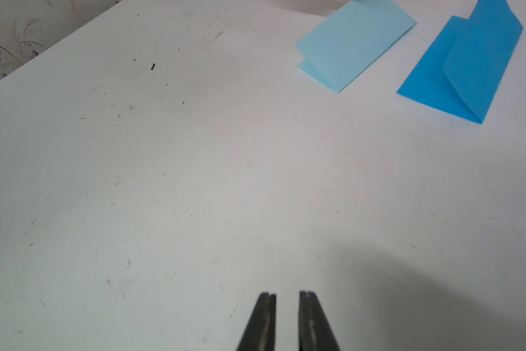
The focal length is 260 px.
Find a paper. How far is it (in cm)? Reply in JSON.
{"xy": [358, 32], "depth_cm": 25.4}
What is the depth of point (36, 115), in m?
0.329
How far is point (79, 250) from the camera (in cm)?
20.4
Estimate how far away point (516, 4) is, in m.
0.263
